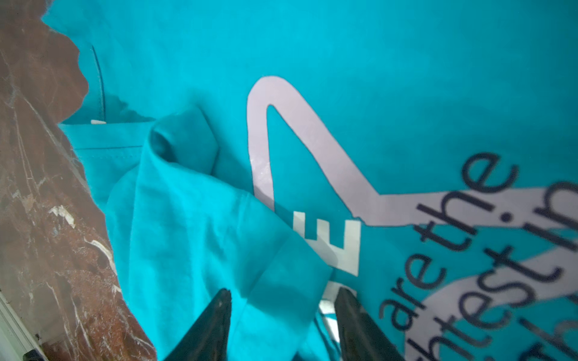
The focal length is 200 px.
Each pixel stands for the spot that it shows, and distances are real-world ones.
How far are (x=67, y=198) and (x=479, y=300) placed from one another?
31.0 cm

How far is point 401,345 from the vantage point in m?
0.086

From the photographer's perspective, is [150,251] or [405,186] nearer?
[405,186]

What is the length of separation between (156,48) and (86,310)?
0.846ft

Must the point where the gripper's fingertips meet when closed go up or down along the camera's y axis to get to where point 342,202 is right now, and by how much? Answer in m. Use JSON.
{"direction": "up", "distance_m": 0.042}

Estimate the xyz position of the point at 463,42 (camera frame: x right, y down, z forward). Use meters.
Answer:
(0.059, -0.042, 0.066)

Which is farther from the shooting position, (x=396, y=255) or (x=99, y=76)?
(x=99, y=76)

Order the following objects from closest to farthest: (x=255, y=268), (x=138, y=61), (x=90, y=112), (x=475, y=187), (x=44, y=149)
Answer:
1. (x=475, y=187)
2. (x=255, y=268)
3. (x=138, y=61)
4. (x=90, y=112)
5. (x=44, y=149)

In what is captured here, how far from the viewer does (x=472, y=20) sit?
0.212 ft

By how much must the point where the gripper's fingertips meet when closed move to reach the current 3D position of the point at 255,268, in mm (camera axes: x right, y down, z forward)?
(-12, -10, 6)

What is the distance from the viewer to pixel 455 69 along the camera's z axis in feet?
0.222

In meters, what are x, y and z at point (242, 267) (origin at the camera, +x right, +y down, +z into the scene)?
(-0.020, 0.040, 0.102)

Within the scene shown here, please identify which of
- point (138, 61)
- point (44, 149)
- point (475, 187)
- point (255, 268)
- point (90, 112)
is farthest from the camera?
point (44, 149)

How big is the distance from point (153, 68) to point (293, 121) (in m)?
0.098

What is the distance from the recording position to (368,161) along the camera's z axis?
0.082 metres

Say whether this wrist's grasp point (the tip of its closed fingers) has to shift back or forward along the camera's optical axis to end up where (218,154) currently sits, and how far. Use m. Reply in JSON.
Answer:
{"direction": "forward", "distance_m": 0.020}

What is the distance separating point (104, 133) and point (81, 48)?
7.4 centimetres

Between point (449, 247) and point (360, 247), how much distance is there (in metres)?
0.031

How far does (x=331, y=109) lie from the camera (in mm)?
86

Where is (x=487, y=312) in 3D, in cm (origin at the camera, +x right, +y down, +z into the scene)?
(7.3, 4.4, 7.2)

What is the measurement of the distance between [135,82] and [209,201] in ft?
0.320

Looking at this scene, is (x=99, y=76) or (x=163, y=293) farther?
(x=99, y=76)

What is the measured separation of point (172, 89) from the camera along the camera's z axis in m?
0.121

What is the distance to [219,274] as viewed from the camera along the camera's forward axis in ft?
0.343

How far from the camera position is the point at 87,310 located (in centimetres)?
21.2

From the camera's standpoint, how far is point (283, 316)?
0.095m

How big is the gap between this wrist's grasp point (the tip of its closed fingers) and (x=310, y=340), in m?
0.026
